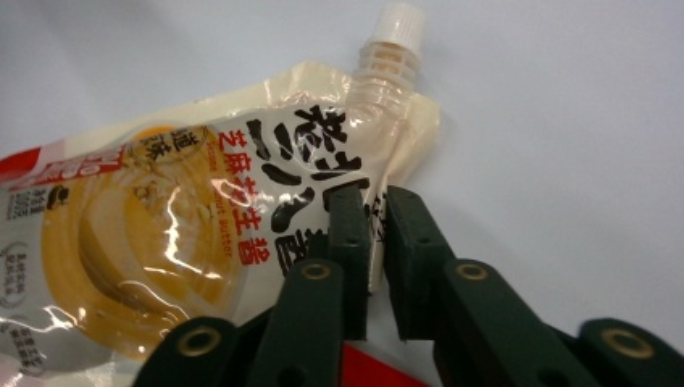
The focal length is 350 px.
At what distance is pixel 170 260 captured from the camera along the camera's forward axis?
93 mm

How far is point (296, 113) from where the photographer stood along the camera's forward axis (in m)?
0.103

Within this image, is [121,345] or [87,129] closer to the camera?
[121,345]

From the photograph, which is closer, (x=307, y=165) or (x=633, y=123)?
(x=307, y=165)

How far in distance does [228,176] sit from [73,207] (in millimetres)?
43

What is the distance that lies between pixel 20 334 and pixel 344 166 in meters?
0.091

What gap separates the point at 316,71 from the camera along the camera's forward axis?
121mm

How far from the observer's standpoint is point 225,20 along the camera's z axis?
0.510ft

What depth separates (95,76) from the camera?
14.6cm

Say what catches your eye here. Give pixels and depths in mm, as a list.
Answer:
- white cap (397, 24): 107 mm
- spout pouch (202, 233): 97 mm

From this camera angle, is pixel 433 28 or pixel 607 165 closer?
pixel 607 165

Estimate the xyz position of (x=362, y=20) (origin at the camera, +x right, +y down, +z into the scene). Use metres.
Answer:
(0.009, -0.075, 0.151)

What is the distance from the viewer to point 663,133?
0.124 m

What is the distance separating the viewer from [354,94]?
107mm

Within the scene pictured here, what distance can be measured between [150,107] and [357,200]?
0.102m

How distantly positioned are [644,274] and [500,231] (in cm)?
4.3

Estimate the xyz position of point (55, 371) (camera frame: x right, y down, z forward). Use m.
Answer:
(-0.070, 0.044, 0.086)

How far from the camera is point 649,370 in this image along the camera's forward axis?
51 mm
